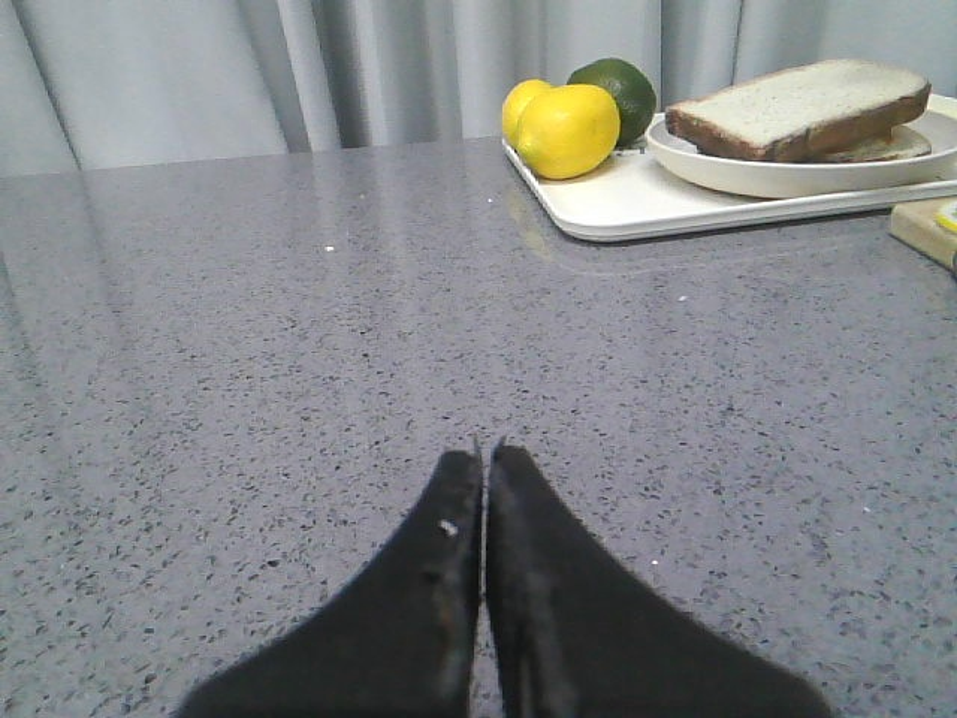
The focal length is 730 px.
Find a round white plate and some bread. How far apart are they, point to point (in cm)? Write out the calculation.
Round white plate: at (775, 180), depth ≈ 42.3 cm
Bread: at (802, 112), depth ≈ 46.0 cm
Offset across the image ≈ 5.8 cm
Depth offset = 46.0 - 42.3 = 3.7 cm
Total distance = √(offset across the image² + depth offset²) = √(5.8² + 3.7²) = 6.9 cm
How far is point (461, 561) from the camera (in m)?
0.087
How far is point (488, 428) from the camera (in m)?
0.257
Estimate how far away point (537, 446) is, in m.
0.244
